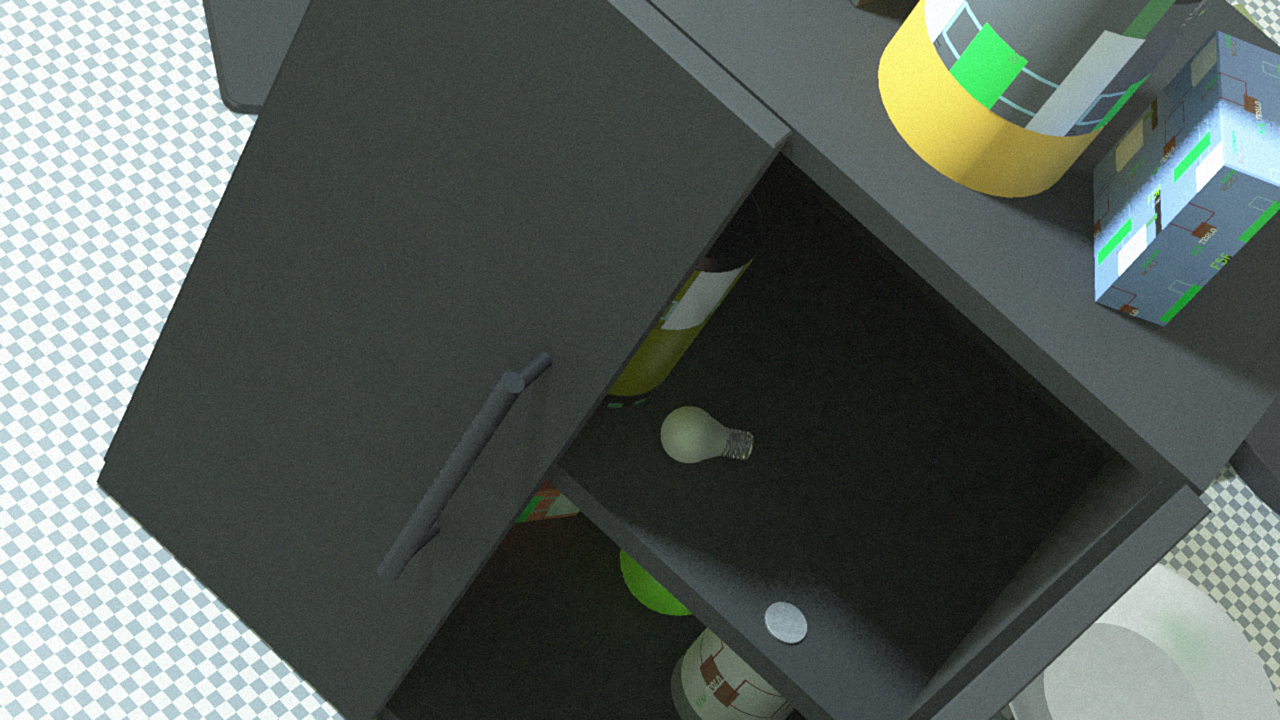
**Taking depth into account, what's the distance between the box at 1189,180 and the coin at 785,623 in feet? Round it. Answer in a sentence.**
It's about 1ft.

**Taking depth into account, what's the distance between the bulb at 702,437 and point 538,496 in feet? Round it. Answer in a sentence.**
It's about 1ft.

**Taking depth into account, what's the distance between point 315,557 and point 9,262 in feet? Round it. Answer in a sentence.**
It's about 1ft.

**Taking depth into account, what's the distance between point 272,442 and point 726,660 in feet? Round it. Answer in a sentence.**
It's about 1ft.

**Taking depth into account, what's the distance between point 173,287 and point 604,674 in feet? Round it. Answer in a sentence.**
It's about 1ft.

**is the coin at 785,623 nearer to camera compared to the box at 1189,180**
Nope

